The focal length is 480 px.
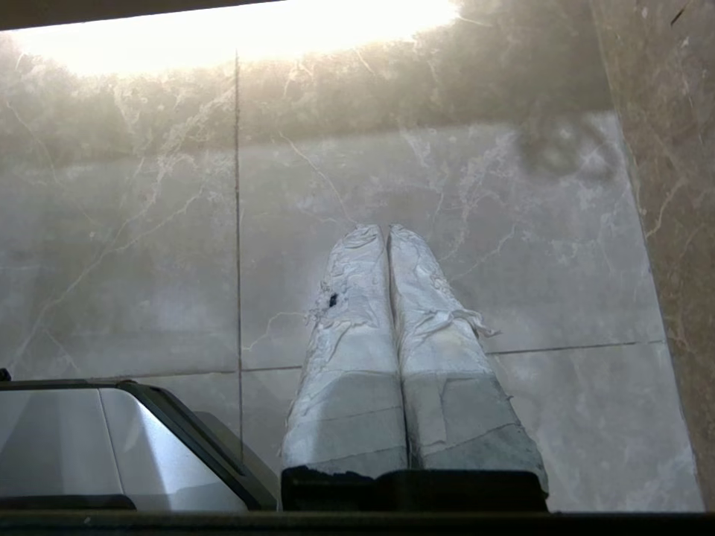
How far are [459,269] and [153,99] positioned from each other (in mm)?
513

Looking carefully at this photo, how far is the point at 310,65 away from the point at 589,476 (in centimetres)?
65.9

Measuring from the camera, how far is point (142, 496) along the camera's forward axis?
373 millimetres

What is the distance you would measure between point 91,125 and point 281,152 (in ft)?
0.969

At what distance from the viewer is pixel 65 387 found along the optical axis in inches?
15.66

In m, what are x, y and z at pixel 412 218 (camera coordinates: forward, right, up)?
(0.655, 0.075, 0.067)

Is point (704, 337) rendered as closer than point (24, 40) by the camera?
Yes

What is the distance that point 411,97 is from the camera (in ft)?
2.274

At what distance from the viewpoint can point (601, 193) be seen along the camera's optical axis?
0.652 meters

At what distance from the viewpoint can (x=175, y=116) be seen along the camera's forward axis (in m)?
0.703

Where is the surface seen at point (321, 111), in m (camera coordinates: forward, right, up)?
(0.693, -0.052, 0.225)

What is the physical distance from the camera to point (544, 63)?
0.702 m

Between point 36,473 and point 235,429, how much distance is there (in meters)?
0.249

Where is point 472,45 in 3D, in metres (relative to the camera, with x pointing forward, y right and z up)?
(0.711, 0.169, 0.326)

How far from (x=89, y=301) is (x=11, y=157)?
265 mm

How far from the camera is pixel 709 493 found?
55.1 centimetres

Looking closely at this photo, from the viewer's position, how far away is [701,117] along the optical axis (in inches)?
20.60

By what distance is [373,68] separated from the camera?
0.704m

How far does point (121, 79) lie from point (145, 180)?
177mm

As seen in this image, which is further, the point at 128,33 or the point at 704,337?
the point at 128,33
